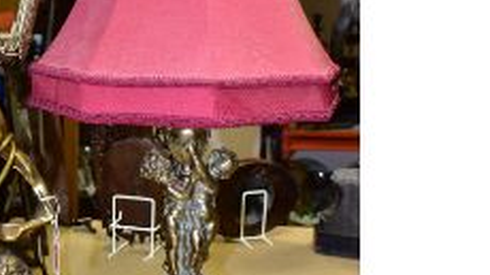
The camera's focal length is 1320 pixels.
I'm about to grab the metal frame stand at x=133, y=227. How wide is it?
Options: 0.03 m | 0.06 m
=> 0.06 m
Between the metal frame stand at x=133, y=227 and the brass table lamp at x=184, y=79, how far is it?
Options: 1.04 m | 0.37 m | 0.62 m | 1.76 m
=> 0.62 m
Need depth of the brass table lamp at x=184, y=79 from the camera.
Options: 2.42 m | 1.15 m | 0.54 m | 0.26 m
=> 1.15 m
